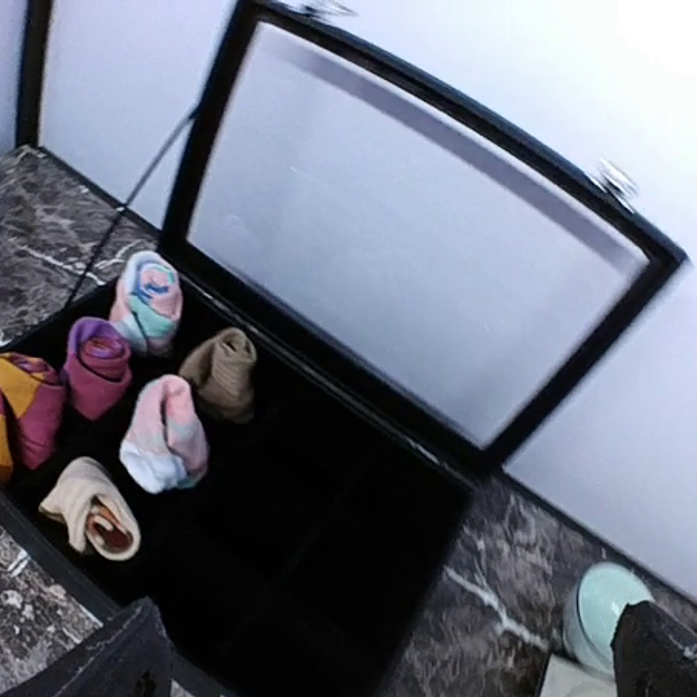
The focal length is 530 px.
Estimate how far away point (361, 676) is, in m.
0.299
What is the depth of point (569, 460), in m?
0.538
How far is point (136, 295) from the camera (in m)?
0.377
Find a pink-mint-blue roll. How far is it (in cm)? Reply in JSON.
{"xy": [147, 301], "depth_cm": 37.9}
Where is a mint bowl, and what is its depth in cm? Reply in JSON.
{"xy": [605, 609], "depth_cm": 42.8}
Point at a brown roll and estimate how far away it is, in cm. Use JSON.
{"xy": [221, 370], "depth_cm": 38.6}
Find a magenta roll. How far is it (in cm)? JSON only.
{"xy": [97, 366], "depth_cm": 32.6}
